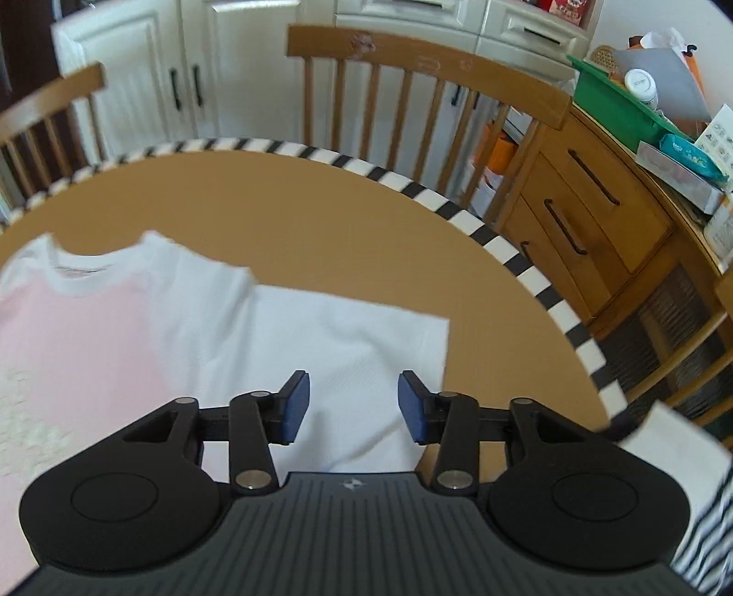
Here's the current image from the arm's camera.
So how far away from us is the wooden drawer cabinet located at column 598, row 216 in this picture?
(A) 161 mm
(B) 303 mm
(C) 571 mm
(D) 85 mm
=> C
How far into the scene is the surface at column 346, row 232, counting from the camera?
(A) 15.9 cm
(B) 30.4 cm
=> B
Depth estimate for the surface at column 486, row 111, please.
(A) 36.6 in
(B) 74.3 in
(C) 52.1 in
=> A
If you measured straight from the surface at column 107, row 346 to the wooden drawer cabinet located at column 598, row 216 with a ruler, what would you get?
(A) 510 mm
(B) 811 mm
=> B
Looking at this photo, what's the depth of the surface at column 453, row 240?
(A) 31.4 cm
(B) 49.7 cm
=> A
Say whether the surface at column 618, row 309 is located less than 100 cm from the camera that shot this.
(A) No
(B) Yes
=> B
